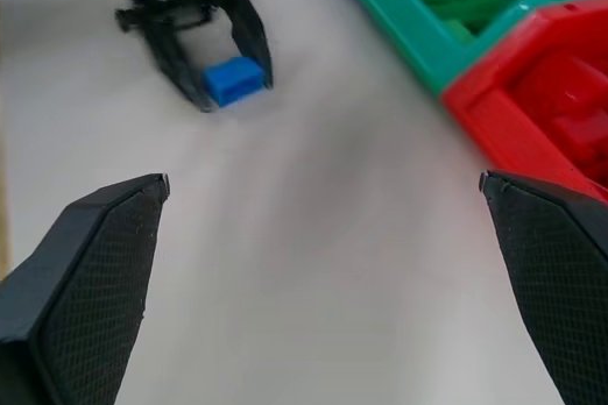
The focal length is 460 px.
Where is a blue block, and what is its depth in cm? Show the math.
Location: (233, 79)
Edges: (208, 89), (261, 68)
Span in the image = sqrt((261 - 208)^2 + (89 - 68)^2) = 57 px
True span: about 3.3 cm
Depth = focal length * true span / span in the image = 460 * 3.3 / 57 = 26.6 cm
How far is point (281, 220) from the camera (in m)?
0.23
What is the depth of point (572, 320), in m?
0.07
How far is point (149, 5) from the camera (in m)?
0.27
